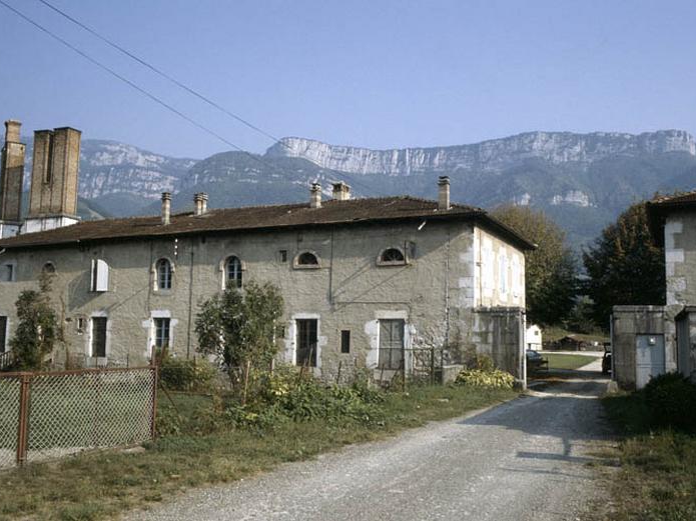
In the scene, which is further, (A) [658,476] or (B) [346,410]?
(B) [346,410]

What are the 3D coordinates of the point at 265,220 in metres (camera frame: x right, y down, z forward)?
(-3.14, -1.53, 24.61)

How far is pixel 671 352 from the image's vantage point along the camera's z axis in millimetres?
19105

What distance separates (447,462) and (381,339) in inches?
515

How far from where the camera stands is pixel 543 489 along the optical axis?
7.22 metres

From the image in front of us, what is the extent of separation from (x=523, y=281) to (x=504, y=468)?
67.1ft

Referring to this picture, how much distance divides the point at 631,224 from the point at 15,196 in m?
35.2

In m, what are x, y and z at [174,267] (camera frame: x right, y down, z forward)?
(-6.92, 0.28, 25.70)

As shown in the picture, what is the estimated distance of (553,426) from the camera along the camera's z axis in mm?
12333

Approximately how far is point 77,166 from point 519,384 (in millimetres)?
28822

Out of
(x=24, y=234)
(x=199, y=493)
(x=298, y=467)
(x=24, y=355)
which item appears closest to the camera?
(x=199, y=493)

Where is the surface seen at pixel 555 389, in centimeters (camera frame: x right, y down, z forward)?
(747, 465, 2306)

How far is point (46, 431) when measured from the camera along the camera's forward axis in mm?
10119

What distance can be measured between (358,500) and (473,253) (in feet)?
48.5

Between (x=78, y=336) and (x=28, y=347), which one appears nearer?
(x=28, y=347)

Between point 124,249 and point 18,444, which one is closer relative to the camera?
point 18,444

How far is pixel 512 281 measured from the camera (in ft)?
84.5

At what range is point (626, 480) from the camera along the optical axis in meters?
7.59

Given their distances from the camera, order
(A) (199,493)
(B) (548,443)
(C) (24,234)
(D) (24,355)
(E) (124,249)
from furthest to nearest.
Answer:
(C) (24,234)
(E) (124,249)
(D) (24,355)
(B) (548,443)
(A) (199,493)

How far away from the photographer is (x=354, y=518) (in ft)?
19.7

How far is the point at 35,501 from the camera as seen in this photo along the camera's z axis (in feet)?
20.3

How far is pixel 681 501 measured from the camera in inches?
252

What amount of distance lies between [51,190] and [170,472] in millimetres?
33054
